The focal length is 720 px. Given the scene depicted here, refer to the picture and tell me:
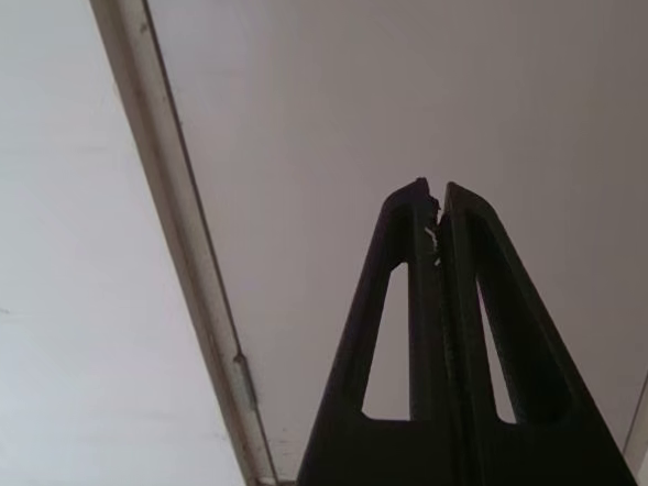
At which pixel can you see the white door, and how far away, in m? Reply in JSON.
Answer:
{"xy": [461, 32], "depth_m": 0.588}

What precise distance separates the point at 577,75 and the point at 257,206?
32.9 centimetres

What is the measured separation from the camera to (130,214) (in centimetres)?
70.7

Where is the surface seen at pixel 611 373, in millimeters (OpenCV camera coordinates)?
(351, 159, 850)

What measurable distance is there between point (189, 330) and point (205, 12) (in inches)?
14.22

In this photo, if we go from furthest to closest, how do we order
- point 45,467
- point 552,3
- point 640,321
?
point 45,467, point 640,321, point 552,3

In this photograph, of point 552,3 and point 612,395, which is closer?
point 552,3

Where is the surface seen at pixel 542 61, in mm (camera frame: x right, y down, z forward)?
(187, -156, 597)

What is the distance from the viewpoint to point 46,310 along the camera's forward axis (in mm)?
806

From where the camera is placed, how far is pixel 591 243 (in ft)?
2.368

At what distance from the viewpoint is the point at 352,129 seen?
0.658 metres

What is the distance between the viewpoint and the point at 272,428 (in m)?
0.978

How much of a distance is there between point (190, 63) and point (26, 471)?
0.690 meters

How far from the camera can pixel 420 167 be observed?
67.7 centimetres

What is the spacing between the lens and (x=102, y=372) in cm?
87.0

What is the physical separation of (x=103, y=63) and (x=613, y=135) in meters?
0.451

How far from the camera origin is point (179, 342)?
2.705ft

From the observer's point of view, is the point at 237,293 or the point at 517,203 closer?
the point at 517,203
